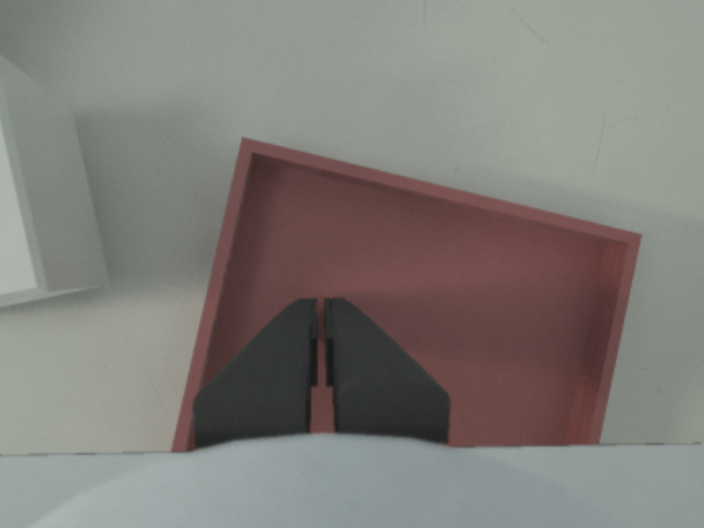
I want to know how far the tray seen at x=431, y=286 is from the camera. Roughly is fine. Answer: 17 cm
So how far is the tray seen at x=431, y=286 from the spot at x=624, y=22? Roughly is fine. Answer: 10 cm
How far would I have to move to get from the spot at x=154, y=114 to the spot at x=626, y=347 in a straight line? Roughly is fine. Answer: 16 cm
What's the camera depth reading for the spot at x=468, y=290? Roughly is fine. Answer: 17 cm
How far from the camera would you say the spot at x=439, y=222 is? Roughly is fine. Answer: 17 cm
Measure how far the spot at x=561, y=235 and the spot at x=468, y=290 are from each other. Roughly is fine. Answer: 3 cm
